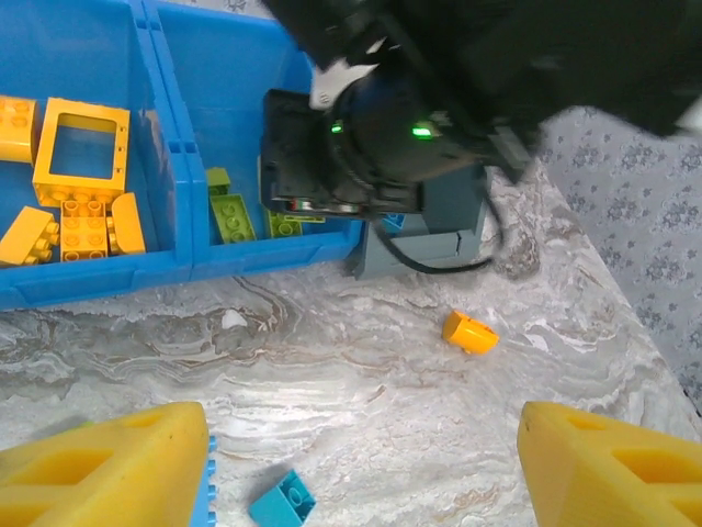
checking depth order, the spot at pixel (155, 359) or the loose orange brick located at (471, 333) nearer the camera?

The spot at pixel (155, 359).

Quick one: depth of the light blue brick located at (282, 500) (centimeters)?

Approximately 29.8 centimeters.

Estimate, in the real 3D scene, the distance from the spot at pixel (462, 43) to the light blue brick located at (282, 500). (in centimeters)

Approximately 29.8 centimeters.

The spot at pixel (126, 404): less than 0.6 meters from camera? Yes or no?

Yes.

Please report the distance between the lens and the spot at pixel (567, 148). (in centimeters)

Approximately 79.2 centimeters.

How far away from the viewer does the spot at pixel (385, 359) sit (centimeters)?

Approximately 42.4 centimeters.

